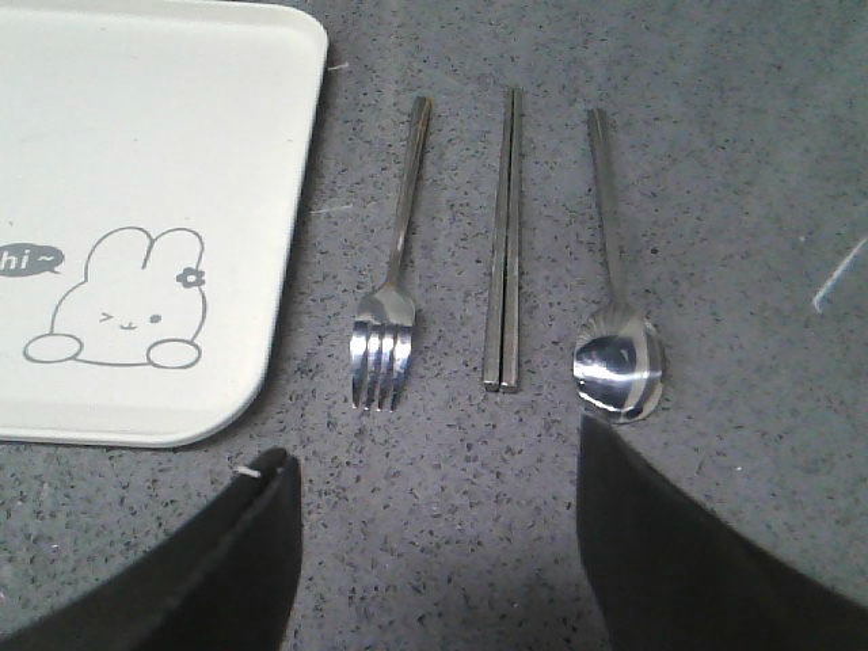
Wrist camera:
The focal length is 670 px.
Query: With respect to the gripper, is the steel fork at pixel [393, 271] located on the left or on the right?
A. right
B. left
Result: B
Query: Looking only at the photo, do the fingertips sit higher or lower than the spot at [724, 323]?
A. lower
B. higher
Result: A
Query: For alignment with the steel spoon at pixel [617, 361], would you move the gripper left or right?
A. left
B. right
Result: B
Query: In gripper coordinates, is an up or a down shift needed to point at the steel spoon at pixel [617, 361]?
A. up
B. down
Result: B
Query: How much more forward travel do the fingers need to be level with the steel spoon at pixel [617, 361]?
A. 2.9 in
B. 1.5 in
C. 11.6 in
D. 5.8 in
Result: D
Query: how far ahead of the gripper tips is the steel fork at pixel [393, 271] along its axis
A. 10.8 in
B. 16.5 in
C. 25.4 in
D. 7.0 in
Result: D
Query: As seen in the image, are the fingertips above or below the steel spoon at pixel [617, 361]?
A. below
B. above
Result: A
